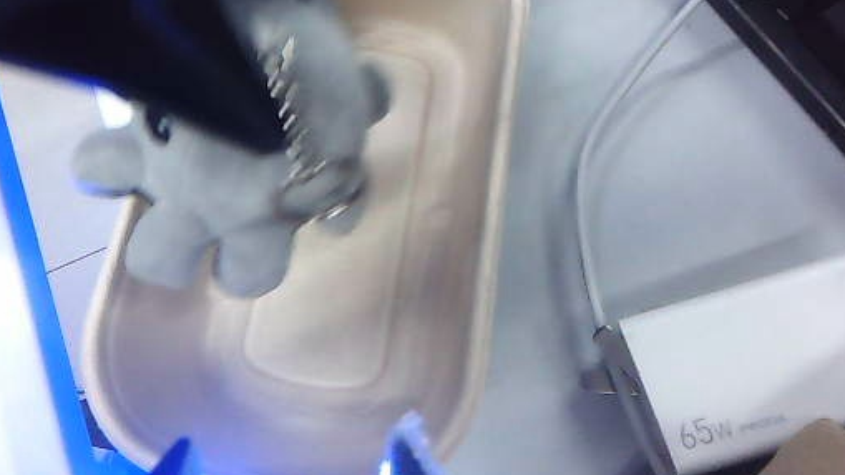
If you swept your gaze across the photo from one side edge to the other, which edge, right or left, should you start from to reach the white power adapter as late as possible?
Left

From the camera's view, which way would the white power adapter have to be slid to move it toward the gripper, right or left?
Left

